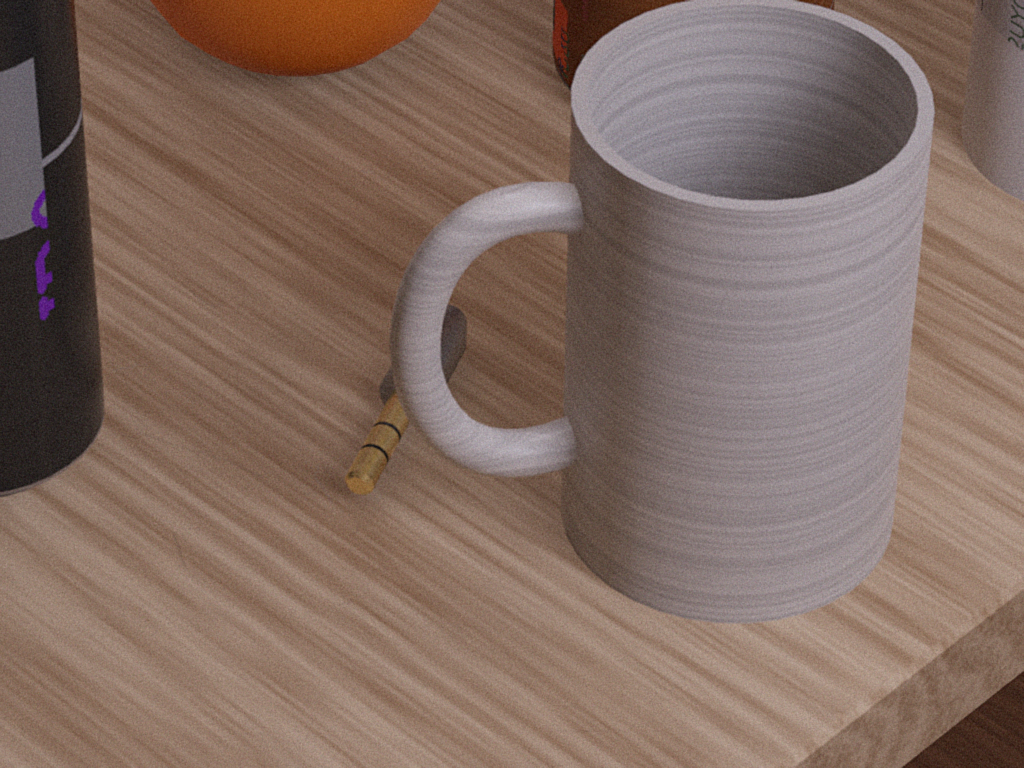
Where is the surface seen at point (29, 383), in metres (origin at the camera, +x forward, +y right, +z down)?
(0.781, -0.098, 0.000)

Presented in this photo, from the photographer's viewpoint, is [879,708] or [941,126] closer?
[879,708]

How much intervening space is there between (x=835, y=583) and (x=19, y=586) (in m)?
0.17

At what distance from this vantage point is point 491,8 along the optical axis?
94.0 cm

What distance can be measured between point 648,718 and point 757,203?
0.362ft

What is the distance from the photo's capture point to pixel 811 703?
759 millimetres

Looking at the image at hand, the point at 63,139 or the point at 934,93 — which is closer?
the point at 63,139

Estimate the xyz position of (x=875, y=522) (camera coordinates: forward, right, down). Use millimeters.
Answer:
(779, 73, 28)

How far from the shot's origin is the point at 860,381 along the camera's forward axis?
745mm

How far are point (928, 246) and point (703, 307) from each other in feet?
0.52

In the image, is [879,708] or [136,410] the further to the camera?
[136,410]

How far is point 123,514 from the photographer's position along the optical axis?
2.621 feet

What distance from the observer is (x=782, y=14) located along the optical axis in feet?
2.49

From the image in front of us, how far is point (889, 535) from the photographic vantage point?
794 millimetres

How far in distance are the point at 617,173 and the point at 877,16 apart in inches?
9.34

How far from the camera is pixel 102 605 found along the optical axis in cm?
77.8

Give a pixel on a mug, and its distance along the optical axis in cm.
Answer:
[712,307], 72.4 cm

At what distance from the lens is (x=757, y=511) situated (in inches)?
29.78
